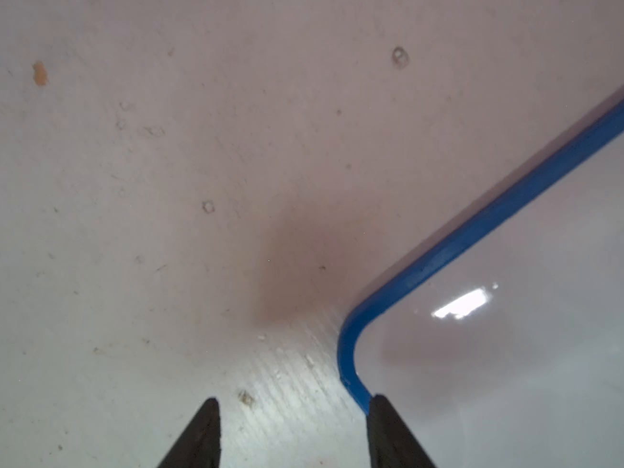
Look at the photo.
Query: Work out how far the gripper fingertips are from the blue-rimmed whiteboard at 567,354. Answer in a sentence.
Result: The blue-rimmed whiteboard at 567,354 sits 0.09 m from the gripper's fingertips.
